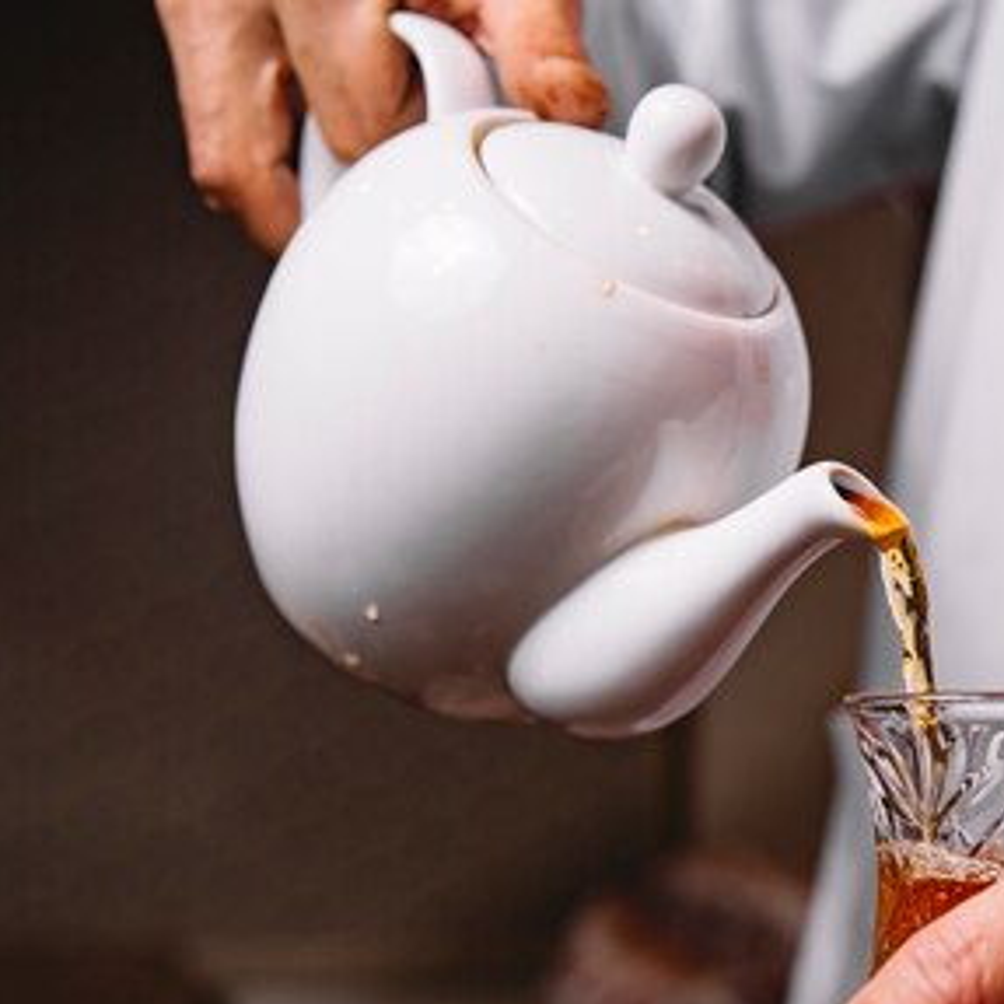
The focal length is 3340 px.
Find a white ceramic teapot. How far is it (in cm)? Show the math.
Location: (533, 414)
Opposite edges: (435, 22), (610, 729)
Apparent size = √((610 − 435)² + (729 − 22)²) = 728 px
Actual size ≈ 15.5 cm
Distance = focal length × actual size ÷ apparent size = 3340 × 15.5 ÷ 728 = 71.1 cm
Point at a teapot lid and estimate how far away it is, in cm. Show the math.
Location: (638, 204)
Opposite edges: (498, 127), (774, 281)
Apparent size = √((774 − 498)² + (281 − 127)²) = 316 px
Actual size ≈ 6.8 cm
Distance = focal length × actual size ÷ apparent size = 3340 × 6.8 ÷ 316 = 71.9 cm
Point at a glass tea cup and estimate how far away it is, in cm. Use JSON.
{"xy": [963, 848], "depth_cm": 69.5}
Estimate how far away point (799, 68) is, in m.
0.949
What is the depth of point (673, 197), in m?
0.721
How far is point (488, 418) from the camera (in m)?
0.692
